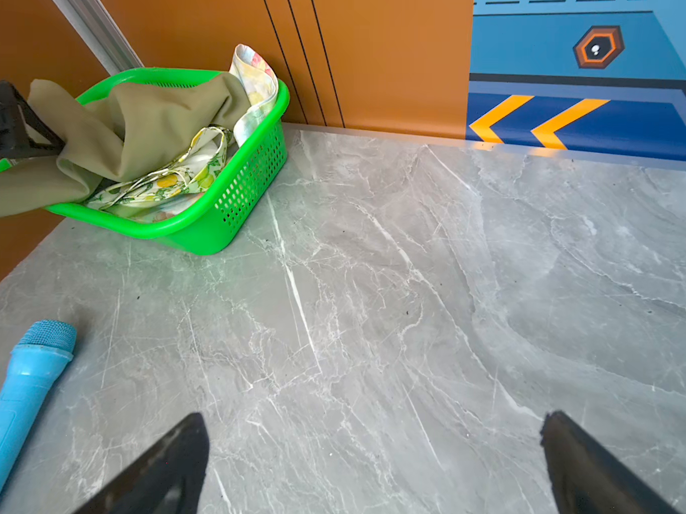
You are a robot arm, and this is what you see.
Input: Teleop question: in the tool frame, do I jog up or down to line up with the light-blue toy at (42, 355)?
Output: Down.
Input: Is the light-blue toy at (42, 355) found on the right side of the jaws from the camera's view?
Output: No.
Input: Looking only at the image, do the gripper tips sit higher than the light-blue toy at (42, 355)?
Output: No.
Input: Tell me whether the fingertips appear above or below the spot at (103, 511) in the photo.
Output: Above.
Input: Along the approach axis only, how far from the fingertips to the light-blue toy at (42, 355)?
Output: 0.192 m.
